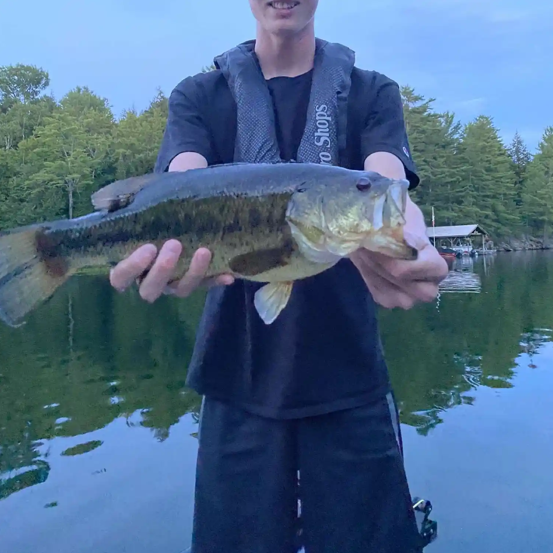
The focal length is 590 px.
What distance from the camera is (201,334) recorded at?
3.09 meters

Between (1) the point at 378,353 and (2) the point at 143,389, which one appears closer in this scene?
(1) the point at 378,353

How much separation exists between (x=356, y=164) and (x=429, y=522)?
2926 mm

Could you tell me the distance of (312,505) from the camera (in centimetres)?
292

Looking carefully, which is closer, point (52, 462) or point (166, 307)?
point (52, 462)

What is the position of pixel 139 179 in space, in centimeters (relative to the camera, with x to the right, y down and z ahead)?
(-63, -44, 271)

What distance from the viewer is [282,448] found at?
291 cm

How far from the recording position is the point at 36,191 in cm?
5100

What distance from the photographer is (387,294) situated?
8.32 ft

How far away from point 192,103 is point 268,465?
1.93m

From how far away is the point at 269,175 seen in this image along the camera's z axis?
100 inches

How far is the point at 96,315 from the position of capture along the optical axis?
19982 millimetres

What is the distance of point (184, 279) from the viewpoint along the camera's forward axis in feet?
8.48

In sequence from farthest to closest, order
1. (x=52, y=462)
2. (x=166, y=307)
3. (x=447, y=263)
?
(x=166, y=307)
(x=52, y=462)
(x=447, y=263)

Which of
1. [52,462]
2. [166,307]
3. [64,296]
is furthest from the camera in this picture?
[64,296]

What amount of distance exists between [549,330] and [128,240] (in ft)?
45.7

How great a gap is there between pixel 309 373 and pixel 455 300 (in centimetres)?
1978

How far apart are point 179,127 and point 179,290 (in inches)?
36.8

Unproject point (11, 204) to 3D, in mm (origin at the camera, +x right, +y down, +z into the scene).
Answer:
(-23888, -6472, 53244)

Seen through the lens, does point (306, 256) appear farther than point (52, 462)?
No

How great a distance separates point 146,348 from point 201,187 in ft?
38.3

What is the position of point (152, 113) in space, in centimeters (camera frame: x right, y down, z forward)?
(-1370, -1807, 6525)

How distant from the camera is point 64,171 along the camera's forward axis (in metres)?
51.0
